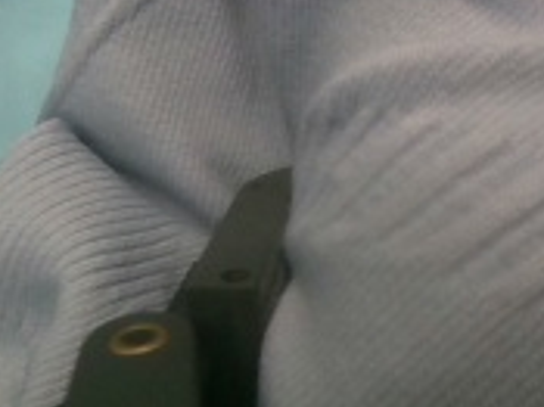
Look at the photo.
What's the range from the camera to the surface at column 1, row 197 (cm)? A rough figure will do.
around 10 cm
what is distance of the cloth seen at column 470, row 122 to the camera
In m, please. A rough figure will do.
around 0.07 m
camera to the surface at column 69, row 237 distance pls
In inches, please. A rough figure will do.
around 4 in
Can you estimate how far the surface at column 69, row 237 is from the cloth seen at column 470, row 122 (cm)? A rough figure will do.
around 5 cm
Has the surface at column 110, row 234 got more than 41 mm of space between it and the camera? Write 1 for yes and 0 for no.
1
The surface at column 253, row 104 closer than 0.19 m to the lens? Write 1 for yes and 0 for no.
1
